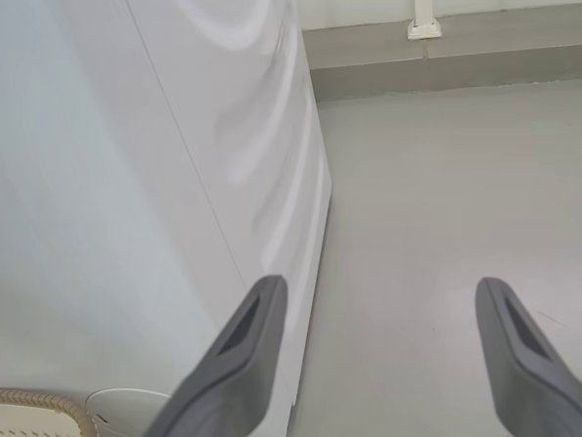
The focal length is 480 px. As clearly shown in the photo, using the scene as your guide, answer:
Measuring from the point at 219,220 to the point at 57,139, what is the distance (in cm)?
11.6

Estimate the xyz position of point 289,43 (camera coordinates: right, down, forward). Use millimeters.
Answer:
(-1, -191, 533)

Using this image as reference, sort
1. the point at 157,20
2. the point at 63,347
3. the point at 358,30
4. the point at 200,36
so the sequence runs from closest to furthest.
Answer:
1. the point at 157,20
2. the point at 200,36
3. the point at 63,347
4. the point at 358,30

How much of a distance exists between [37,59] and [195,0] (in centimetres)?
12.5

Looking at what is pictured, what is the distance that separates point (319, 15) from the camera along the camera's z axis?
41.82 inches

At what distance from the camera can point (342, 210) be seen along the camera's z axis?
0.71m

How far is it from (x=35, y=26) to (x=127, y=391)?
28.9cm

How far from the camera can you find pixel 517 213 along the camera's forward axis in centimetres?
62.4

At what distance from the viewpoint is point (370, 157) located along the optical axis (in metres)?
0.81

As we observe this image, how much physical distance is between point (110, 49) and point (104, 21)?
0.46 inches

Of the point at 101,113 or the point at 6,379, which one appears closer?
the point at 101,113

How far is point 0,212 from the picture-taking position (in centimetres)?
28.6

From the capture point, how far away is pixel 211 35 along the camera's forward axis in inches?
13.04

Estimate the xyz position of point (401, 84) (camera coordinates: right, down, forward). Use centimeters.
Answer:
(21.9, -26.6, 94.2)

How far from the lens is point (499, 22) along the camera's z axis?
969mm

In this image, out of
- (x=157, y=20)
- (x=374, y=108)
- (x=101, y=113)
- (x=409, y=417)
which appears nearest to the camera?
(x=101, y=113)

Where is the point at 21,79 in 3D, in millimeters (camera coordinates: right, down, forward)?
(-115, -60, 225)

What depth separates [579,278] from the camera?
51.8 cm

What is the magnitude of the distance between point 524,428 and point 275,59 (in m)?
0.45

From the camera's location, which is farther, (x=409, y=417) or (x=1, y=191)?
(x=409, y=417)

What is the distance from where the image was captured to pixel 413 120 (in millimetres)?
864

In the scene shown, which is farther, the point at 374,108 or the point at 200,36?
the point at 374,108

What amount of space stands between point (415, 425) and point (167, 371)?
232 mm
